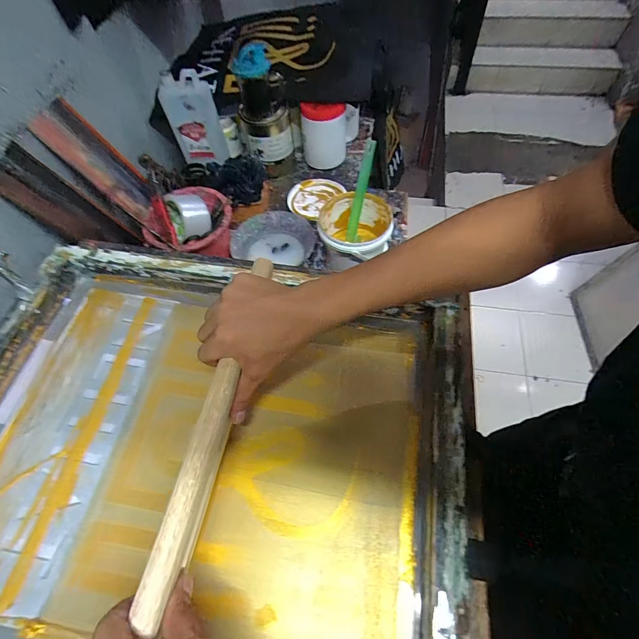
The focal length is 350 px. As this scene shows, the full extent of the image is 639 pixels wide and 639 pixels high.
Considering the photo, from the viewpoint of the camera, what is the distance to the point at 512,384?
1372 millimetres

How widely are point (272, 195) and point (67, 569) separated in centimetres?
73.2

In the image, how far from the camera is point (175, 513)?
25.9 centimetres

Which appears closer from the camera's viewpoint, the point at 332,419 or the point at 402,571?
the point at 402,571

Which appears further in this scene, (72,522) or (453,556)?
(72,522)

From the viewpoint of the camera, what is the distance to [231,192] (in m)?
0.72

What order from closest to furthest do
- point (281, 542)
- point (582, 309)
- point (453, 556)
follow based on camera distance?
point (453, 556) → point (281, 542) → point (582, 309)

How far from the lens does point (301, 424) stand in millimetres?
403

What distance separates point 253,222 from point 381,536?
578mm

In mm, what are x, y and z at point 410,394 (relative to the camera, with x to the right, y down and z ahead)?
(107, 88, 417)

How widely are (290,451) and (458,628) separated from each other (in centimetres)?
20.3

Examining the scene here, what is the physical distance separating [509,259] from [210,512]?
0.37m

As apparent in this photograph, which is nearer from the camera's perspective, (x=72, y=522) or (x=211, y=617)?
(x=211, y=617)

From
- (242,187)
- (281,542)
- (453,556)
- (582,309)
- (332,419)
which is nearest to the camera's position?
(453,556)

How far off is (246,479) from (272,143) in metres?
0.68

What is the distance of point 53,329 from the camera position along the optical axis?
1.566ft

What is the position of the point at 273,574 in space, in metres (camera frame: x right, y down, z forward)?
(-0.043, 0.240, 0.333)

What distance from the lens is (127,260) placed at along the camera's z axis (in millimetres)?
479

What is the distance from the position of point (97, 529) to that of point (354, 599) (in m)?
0.26

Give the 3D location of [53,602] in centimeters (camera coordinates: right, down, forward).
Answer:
(-24.2, 25.8, 32.3)

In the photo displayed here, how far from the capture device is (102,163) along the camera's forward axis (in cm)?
65.0

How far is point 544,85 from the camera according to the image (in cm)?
205.4

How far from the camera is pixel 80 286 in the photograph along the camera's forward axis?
1.673ft
